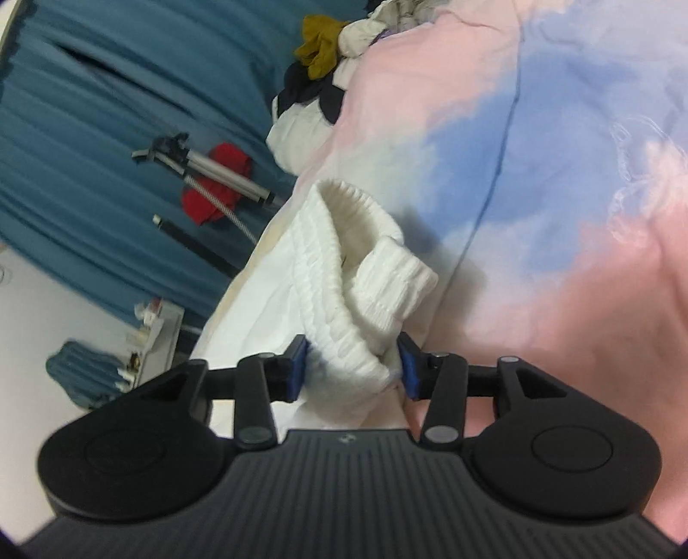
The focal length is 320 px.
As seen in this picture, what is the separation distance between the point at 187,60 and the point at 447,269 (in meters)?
1.579

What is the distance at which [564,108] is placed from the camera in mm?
183

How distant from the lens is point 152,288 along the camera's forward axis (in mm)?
1801

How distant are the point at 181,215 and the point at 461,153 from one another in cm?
168.4

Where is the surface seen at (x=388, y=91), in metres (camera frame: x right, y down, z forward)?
(0.050, -0.232, 0.365)

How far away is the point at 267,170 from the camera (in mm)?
1533

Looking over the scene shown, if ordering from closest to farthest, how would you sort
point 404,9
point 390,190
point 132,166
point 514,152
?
point 514,152 → point 390,190 → point 404,9 → point 132,166

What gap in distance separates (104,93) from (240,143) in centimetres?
85.0

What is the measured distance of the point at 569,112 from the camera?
17.8 cm

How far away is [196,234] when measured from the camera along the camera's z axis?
1.601 metres

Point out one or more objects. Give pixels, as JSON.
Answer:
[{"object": "bedspread", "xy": [559, 172]}, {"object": "white garment", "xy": [344, 275]}]

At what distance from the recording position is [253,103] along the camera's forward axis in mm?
1327

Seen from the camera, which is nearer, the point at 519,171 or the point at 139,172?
the point at 519,171

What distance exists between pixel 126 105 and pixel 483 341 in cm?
179.6

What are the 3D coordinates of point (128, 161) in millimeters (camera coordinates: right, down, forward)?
(-1175, -584, 1327)

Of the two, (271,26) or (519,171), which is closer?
(519,171)

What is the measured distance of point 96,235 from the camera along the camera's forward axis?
1.501 meters

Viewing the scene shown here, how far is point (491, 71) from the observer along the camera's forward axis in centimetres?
25.6
